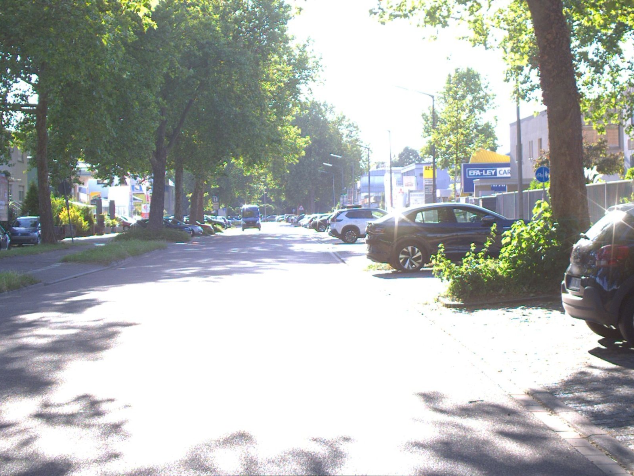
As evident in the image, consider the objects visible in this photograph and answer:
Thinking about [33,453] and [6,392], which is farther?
[6,392]

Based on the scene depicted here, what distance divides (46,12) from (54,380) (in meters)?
29.5

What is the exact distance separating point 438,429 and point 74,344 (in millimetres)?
6910

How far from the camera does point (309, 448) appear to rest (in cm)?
841

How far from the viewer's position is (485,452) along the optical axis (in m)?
8.48

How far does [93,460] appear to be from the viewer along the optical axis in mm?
7960

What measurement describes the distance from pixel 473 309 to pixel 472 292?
0.84 metres

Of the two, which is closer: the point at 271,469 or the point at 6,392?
the point at 271,469

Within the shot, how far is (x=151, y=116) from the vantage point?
63602 millimetres

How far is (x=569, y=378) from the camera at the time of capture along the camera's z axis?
11.9 meters

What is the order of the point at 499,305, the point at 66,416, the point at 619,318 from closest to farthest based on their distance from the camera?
the point at 66,416 → the point at 619,318 → the point at 499,305

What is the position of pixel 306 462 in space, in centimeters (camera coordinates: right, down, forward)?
(-6, 130, 792)

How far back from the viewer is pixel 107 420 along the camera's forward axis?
945cm

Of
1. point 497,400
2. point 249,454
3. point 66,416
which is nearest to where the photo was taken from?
point 249,454

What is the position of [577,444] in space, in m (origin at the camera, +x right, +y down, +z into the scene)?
(1.66, 1.30, 8.65)

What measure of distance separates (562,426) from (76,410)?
3513mm

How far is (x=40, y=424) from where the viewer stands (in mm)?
9253

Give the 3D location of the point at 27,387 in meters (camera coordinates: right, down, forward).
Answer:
(-2.43, 1.24, 11.34)

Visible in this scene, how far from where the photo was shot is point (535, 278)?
20.2 metres

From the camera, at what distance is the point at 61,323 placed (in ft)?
59.7

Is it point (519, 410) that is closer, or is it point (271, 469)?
point (271, 469)

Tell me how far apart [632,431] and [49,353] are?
722cm

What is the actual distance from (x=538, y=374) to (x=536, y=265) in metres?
7.86
